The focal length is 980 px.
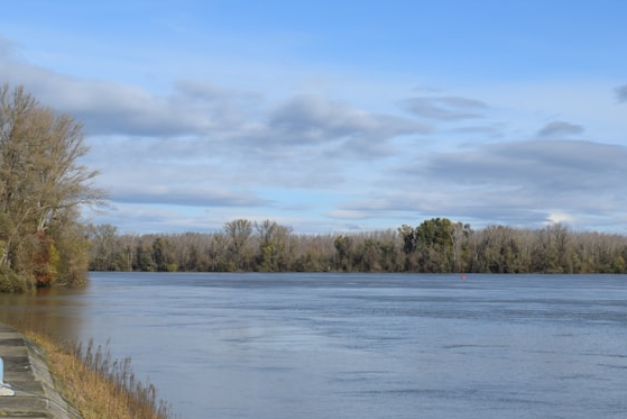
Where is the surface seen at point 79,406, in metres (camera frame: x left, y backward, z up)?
(3.33, -14.42, -2.81)

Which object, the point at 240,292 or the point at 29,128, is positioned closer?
the point at 29,128

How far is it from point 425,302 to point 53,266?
25.3 metres

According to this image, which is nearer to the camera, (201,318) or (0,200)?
(201,318)

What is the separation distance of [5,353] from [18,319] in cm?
1819

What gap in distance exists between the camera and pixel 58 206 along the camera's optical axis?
62.4 metres

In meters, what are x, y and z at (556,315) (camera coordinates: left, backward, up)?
(-11.81, -46.82, -5.13)

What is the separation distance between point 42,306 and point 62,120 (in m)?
18.0

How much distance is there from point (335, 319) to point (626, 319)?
1327 cm

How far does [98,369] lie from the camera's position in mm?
20676

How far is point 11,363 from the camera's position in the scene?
17.2 m

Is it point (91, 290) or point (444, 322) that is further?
point (91, 290)

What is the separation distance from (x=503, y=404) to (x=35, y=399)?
9.68 m

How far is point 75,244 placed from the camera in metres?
70.4

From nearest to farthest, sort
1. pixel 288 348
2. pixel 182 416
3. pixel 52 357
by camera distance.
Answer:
pixel 182 416 < pixel 52 357 < pixel 288 348

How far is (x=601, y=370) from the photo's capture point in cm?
2426

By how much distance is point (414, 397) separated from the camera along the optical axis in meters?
19.8

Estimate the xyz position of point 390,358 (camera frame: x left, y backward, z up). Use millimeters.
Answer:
(-2143, -27036, -4126)

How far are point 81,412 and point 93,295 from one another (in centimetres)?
5211

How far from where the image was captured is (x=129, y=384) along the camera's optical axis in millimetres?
19624

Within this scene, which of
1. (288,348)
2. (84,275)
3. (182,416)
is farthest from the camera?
(84,275)

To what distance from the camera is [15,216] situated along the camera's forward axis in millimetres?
60500

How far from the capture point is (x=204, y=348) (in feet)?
97.3
